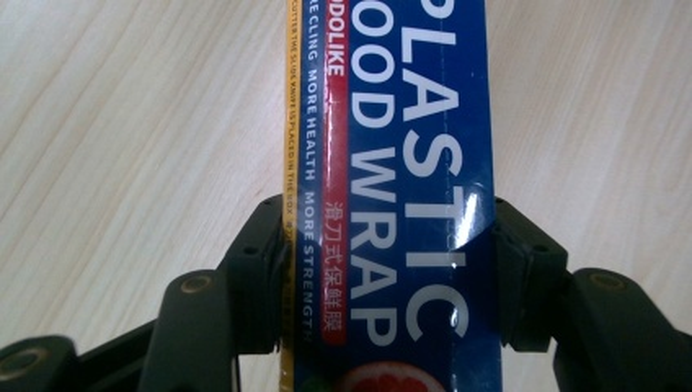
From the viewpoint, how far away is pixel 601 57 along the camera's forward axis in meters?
0.187

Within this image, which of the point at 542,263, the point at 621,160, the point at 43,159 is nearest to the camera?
the point at 542,263

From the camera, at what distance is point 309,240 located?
0.081m

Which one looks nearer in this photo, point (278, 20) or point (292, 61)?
point (292, 61)

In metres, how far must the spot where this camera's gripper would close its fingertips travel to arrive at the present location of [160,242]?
0.104

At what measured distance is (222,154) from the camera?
16.3cm

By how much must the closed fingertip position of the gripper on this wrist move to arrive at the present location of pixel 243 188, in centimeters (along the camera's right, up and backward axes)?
(-5.7, 1.1, -5.1)

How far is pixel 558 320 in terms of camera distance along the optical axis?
0.073 metres

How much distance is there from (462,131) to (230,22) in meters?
0.132

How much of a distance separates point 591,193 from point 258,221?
17.9 centimetres

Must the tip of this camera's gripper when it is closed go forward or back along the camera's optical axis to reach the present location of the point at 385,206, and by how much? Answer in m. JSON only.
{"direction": "back", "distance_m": 0.031}

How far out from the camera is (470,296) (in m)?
0.082

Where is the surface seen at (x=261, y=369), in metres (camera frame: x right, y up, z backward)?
(-0.039, -0.079, -0.162)

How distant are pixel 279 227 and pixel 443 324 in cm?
4.4

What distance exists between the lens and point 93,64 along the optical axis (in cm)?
15.8

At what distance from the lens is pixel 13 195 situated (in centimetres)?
15.3

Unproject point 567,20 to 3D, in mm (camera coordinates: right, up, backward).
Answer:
(117, 93, -186)

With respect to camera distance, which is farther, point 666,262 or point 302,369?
point 666,262

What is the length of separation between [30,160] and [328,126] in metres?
0.151

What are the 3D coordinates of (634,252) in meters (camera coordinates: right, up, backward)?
(0.151, -0.029, -0.185)

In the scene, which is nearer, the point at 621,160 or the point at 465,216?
the point at 465,216

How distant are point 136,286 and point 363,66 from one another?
14.0cm

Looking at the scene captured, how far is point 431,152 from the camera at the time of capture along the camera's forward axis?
0.284ft

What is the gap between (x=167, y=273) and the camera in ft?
0.521

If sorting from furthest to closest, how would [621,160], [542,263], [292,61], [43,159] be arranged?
[621,160] > [43,159] > [292,61] > [542,263]

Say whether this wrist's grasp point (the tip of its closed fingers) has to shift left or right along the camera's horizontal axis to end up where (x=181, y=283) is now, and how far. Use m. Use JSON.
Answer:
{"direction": "left", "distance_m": 0.042}

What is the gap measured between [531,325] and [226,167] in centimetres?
13.6
